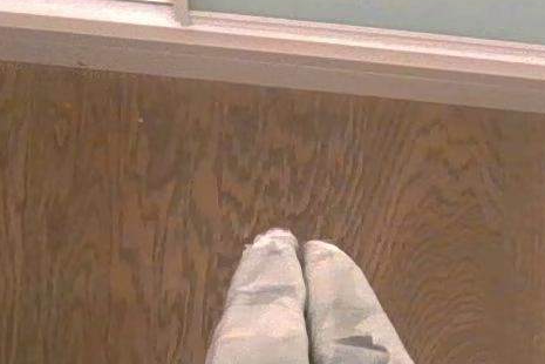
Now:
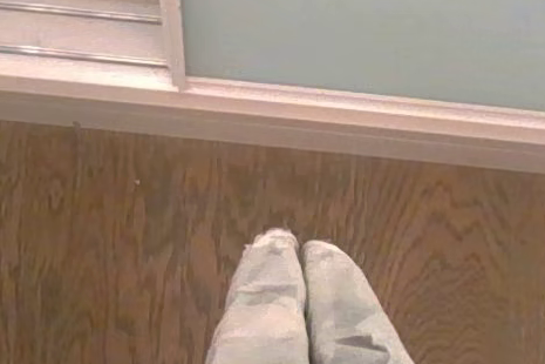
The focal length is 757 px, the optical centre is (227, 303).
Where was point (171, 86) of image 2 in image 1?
[174, 22]
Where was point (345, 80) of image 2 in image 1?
[343, 12]
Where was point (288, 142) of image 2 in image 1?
[288, 81]
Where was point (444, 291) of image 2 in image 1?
[441, 225]
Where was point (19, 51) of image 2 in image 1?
out of view
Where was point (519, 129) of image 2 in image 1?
[514, 63]
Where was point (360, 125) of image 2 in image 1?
[358, 59]
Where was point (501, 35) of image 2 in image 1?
out of view
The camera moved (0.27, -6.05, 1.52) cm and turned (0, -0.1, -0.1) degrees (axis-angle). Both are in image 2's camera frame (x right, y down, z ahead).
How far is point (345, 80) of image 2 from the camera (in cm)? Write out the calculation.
In image 1: (343, 12)
Lens distortion: small
With the camera's turn undone = (343, 12) rotated by (0, 0.1, 0.1) degrees = (345, 12)
Parallax in y = 12 - 80 = -68 px
Pixels from centre = 12 - 303 = -291 px
Depth = (focal length * move down - pixels from centre * move ahead) / parallax = (757 * (-6.05) - (-291) * 1.52) / (-68) = (-4579.85 - (-442.32)) / (-68) = -4137.53 / (-68) = 60.8 cm
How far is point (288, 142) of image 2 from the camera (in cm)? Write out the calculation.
In image 1: (288, 81)
Lens distortion: small
With the camera's turn undone = (288, 81) rotated by (0, 0.1, 0.1) degrees = (290, 81)
Parallax in y = 81 - 142 = -61 px
Pixels from centre = 81 - 303 = -222 px
Depth = (focal length * move down - pixels from centre * move ahead) / parallax = (757 * (-6.05) - (-222) * 1.52) / (-61) = (-4579.85 - (-337.44)) / (-61) = -4242.41 / (-61) = 69.5 cm
